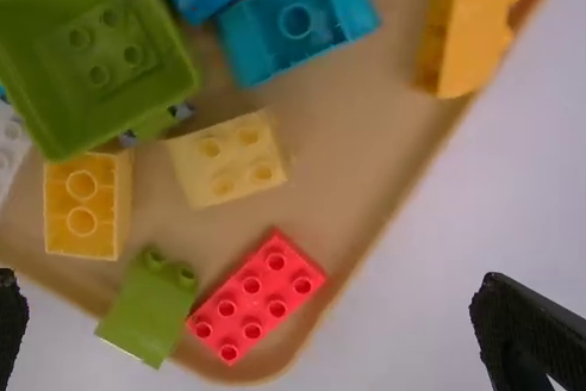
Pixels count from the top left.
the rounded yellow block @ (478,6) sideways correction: 8 cm to the right
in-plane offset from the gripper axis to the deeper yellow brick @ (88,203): 7 cm to the left, 4 cm down
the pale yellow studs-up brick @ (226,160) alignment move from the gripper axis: 1 cm to the left, 2 cm down
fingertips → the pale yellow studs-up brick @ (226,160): 10 cm
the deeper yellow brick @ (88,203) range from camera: 20 cm
